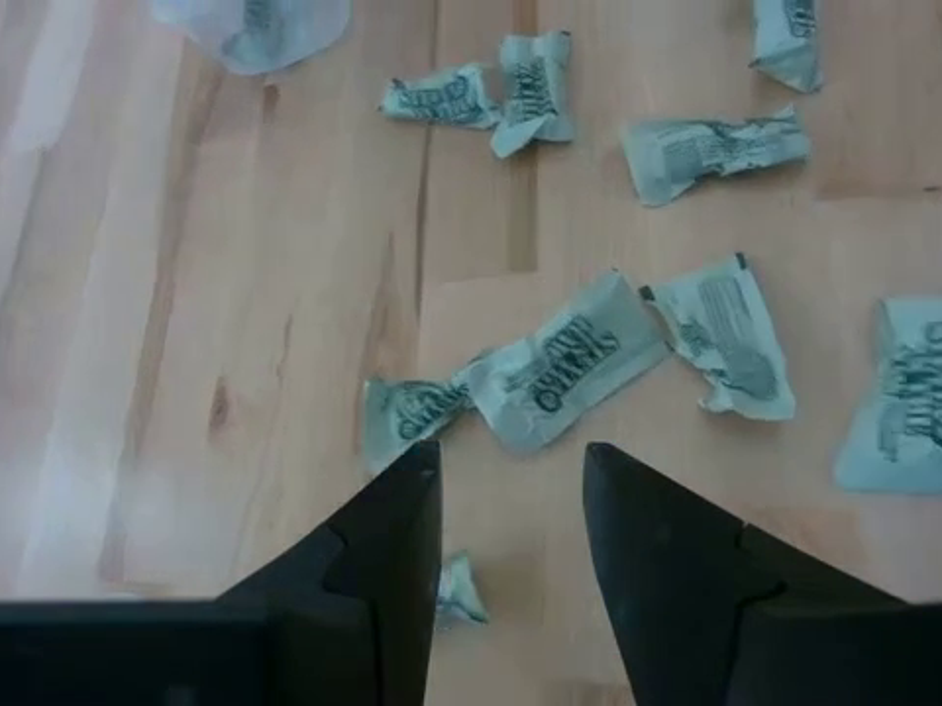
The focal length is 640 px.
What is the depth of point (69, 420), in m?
0.27
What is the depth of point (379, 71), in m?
0.27
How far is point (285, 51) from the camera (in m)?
0.29
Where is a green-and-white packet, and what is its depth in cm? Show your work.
Location: (711, 302)
Edge pixels: (692, 363), (774, 332)
Span in pixels = √((774 − 692)² + (363 − 332)²) = 88 px
Physical span ≈ 2.4 cm
Depth = focal length × physical span ÷ span in pixels = 640 × 2.4 ÷ 88 = 17.5 cm
